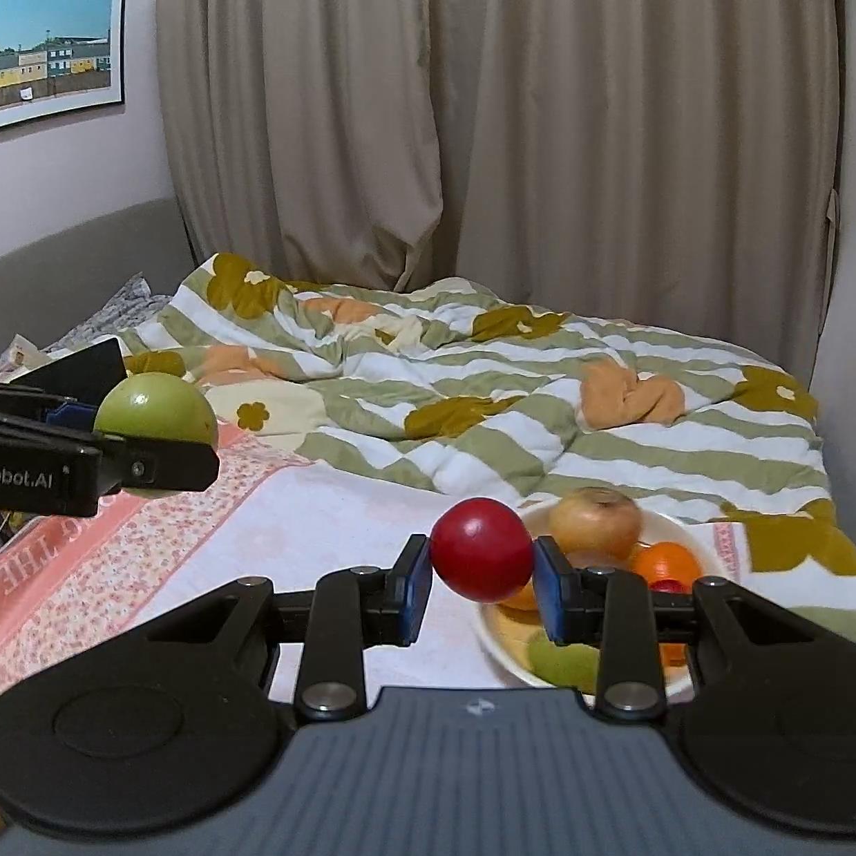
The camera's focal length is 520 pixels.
Question: If the fingers spread to 1 centimetre, is the small red fruit near 480,547 narrow enough for them?
a: Yes b: No
Answer: b

Question: The small red fruit near 480,547 is the goal: which vertical direction on screen gets the green fruit near 154,403 there?
a: down b: up
Answer: a

Question: Taking the green fruit near 154,403 as the fixed target, in which direction, right or left, must the small red fruit near 480,547 travel within the frame?
a: left b: right
Answer: a

